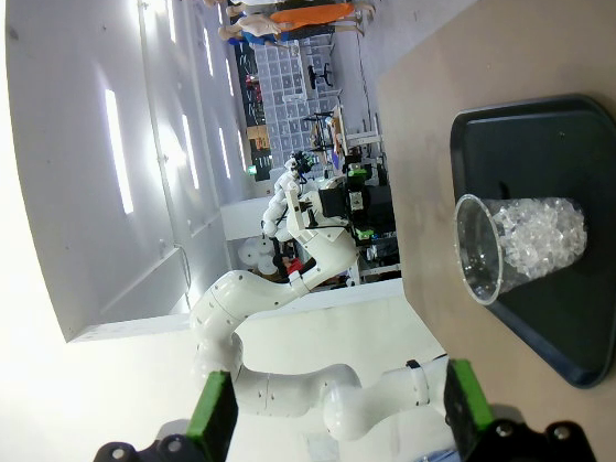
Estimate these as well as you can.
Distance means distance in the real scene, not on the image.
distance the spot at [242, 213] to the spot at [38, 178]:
420 cm
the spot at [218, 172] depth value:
630 cm
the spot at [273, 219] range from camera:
305 cm
